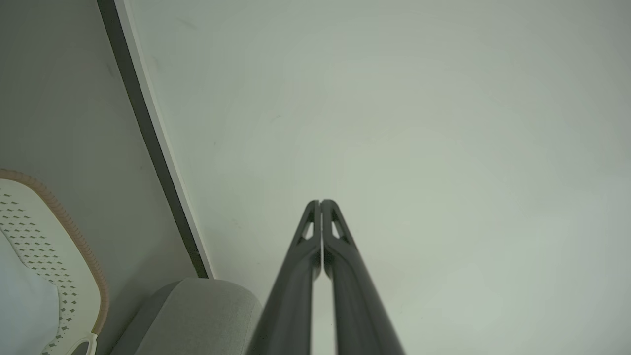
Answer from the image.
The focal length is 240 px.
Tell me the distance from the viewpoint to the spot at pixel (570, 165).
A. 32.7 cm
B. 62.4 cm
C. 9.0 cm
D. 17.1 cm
B
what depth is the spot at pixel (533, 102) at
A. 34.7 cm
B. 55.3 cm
B
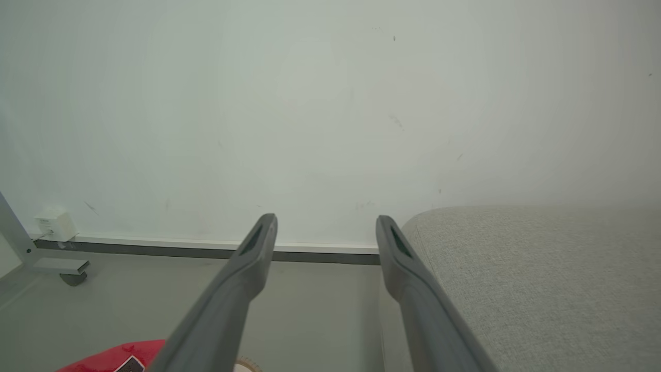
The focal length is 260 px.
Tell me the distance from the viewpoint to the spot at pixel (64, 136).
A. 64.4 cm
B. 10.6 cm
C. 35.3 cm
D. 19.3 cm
A
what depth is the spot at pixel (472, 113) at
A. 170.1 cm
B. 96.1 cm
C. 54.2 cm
C
